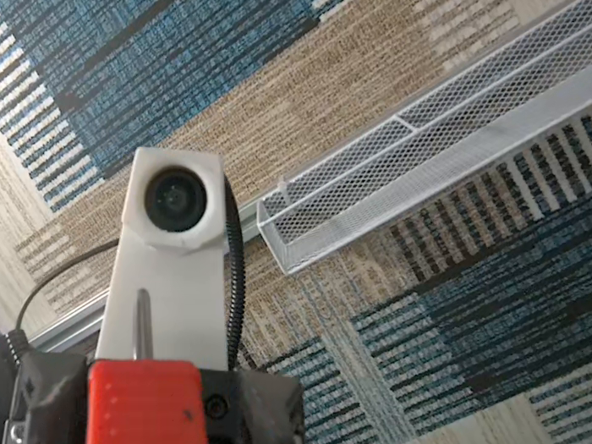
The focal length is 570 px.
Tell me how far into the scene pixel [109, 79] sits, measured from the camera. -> 22.0 inches
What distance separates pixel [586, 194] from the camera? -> 23.7 inches
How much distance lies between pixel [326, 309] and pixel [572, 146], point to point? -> 10.0 inches
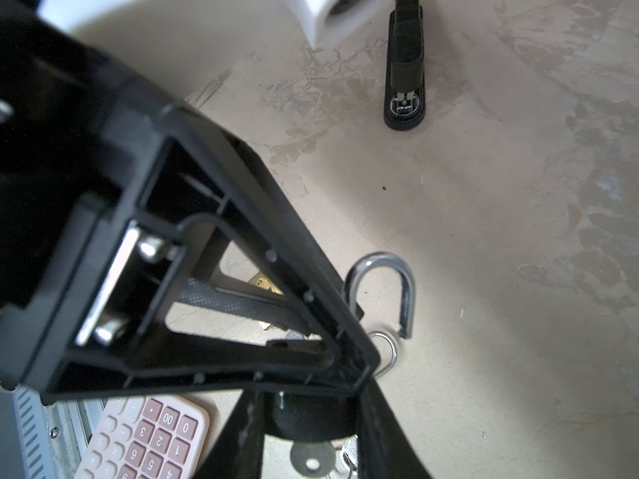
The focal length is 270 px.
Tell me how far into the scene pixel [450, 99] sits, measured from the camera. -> 11.1 inches
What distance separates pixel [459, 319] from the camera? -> 8.8 inches
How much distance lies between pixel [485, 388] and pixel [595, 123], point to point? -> 9.1 inches
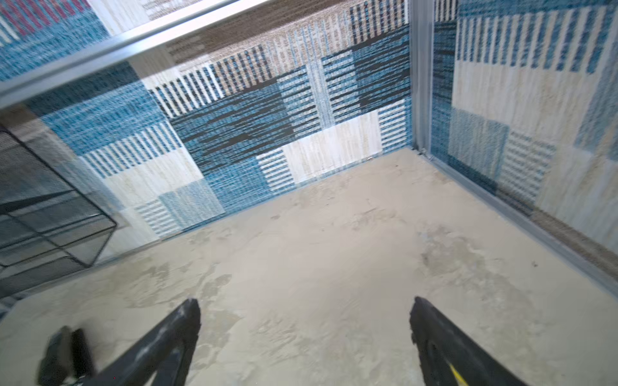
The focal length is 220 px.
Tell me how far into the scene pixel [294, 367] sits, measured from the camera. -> 10.9 inches
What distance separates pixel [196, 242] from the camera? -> 21.0 inches
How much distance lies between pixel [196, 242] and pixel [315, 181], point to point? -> 13.3 inches
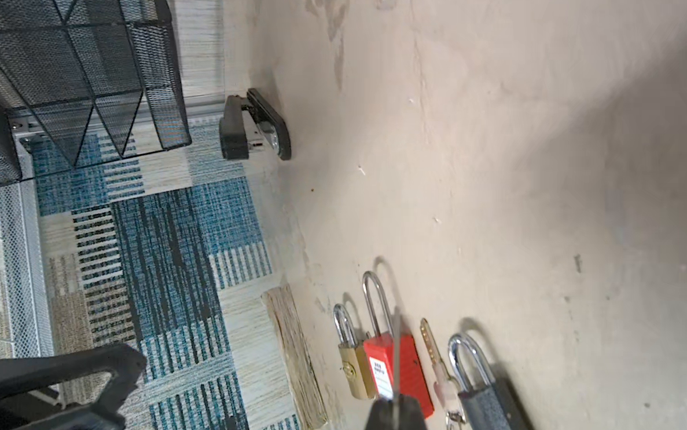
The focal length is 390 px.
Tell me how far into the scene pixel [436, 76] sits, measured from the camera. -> 6.1 inches
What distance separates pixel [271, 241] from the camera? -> 27.3 inches
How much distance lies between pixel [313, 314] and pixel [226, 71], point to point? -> 17.7 inches
